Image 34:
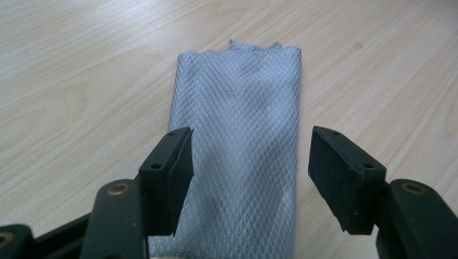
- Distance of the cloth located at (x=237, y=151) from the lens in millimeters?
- ~123 millimeters
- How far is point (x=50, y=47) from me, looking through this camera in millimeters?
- ~172 millimeters
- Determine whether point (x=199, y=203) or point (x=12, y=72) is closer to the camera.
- Point (x=199, y=203)
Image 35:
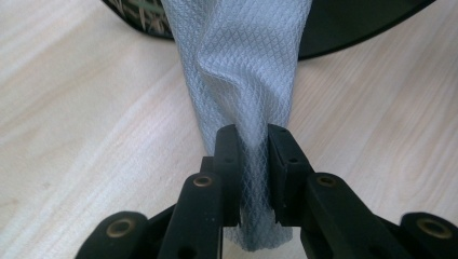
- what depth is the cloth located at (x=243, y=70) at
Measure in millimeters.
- ~91 millimeters
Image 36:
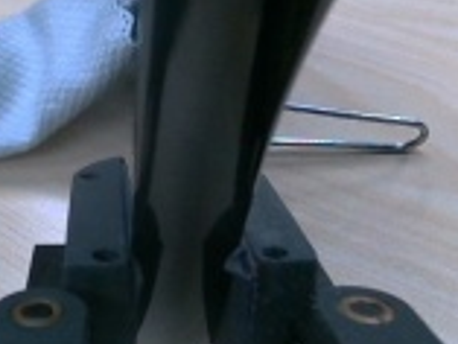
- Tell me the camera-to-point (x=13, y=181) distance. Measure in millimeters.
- ~199 millimeters
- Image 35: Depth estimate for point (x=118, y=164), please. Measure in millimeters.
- ~128 millimeters
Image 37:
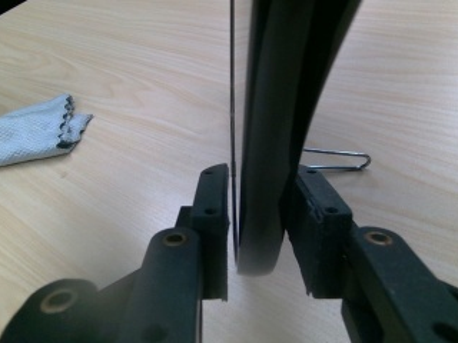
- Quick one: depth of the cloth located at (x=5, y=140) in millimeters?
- ~263 millimeters
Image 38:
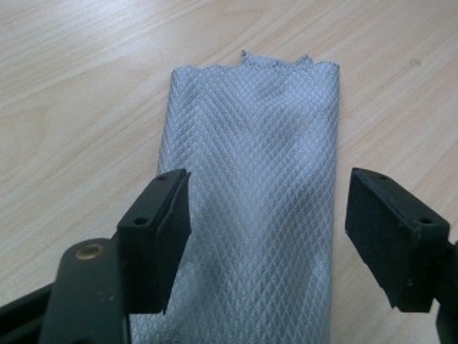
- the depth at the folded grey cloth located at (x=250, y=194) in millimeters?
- ~121 millimeters
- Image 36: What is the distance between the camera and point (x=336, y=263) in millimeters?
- ~180 millimeters
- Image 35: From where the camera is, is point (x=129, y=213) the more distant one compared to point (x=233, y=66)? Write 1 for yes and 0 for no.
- 0
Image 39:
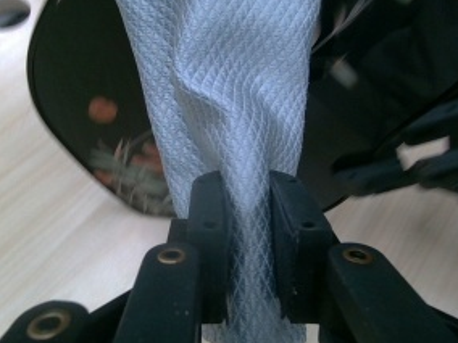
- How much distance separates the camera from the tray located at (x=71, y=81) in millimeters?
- ~157 millimeters
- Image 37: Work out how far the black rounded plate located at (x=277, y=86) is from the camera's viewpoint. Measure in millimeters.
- ~56 millimeters
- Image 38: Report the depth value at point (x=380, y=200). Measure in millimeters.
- ~77 millimeters
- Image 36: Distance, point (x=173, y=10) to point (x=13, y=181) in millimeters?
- ~158 millimeters
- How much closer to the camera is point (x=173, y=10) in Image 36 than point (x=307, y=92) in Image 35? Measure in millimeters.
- 95 millimeters
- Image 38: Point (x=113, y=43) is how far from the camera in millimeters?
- ~175 millimeters
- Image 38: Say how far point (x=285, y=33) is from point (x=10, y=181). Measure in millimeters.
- ~159 millimeters
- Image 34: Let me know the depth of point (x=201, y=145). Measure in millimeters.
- ~128 millimeters
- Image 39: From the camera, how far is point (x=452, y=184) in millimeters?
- ~186 millimeters
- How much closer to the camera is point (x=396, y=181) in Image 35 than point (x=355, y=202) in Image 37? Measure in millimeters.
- 34 millimeters
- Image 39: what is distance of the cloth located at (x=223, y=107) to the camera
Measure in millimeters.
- ~88 millimeters
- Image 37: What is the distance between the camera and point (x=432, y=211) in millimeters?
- ~168 millimeters
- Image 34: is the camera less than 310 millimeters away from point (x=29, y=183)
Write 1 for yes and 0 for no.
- 1
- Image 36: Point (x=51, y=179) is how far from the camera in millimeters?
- ~199 millimeters
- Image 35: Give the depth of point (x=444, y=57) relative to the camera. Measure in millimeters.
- ~171 millimeters
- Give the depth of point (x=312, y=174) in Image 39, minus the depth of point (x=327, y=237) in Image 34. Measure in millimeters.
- 102 millimeters
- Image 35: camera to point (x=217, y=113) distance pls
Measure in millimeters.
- ~103 millimeters
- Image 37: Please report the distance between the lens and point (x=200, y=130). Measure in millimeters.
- ~241 millimeters
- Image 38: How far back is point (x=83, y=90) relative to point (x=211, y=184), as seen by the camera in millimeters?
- ~35 millimeters
